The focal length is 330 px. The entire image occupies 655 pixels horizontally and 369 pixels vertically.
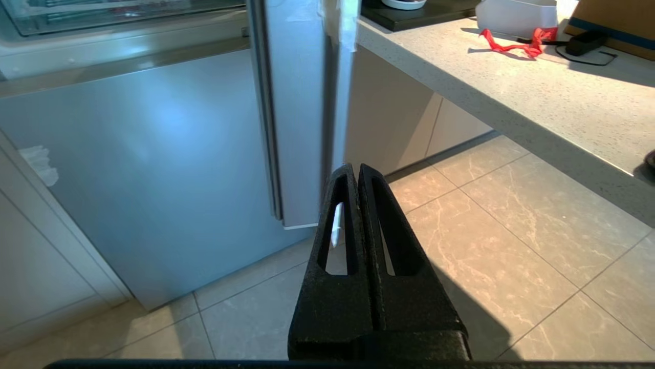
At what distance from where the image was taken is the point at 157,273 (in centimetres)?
98.0

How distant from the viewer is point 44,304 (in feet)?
3.103

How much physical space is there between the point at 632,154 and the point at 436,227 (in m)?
0.978

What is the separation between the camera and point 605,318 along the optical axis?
1115mm

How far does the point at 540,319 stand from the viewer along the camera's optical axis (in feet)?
3.620

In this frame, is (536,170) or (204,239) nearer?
(204,239)

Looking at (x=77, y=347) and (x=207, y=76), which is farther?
(x=77, y=347)

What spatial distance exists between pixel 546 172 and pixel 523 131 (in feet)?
4.491

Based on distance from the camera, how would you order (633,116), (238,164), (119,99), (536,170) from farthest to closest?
(536,170) → (238,164) → (119,99) → (633,116)

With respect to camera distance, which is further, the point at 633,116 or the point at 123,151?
the point at 123,151

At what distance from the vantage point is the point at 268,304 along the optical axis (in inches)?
43.74

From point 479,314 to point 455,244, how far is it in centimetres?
27.4

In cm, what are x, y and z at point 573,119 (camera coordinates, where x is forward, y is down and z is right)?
(45.1, -8.5, 33.2)

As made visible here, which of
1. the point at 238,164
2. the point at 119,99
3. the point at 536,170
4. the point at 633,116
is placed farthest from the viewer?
the point at 536,170

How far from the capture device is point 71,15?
0.628 metres

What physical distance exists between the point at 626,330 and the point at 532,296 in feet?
0.942

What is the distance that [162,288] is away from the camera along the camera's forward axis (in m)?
1.033

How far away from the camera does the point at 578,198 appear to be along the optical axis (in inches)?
58.60

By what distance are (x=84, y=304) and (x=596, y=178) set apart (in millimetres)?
1294

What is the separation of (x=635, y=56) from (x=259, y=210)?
941mm

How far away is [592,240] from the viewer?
1335mm

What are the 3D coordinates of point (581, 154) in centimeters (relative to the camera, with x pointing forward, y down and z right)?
(40.6, -3.4, 30.9)

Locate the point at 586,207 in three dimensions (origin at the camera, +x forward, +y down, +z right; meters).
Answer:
(1.452, 0.108, 1.128)
